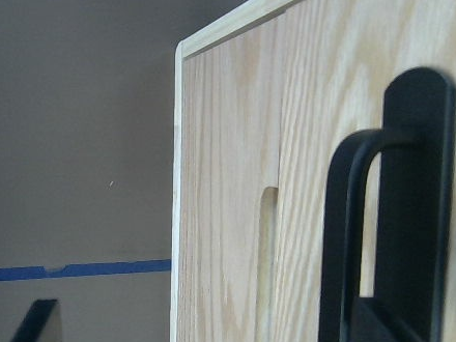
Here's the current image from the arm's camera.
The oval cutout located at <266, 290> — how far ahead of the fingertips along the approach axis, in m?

Around 0.106 meters forward.

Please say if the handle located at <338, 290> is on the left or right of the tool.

For the handle located at <338, 290>, it's right.

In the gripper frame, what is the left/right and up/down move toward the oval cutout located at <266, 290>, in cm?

The gripper should go 4.0 centimeters to the right and 3.6 centimeters down.

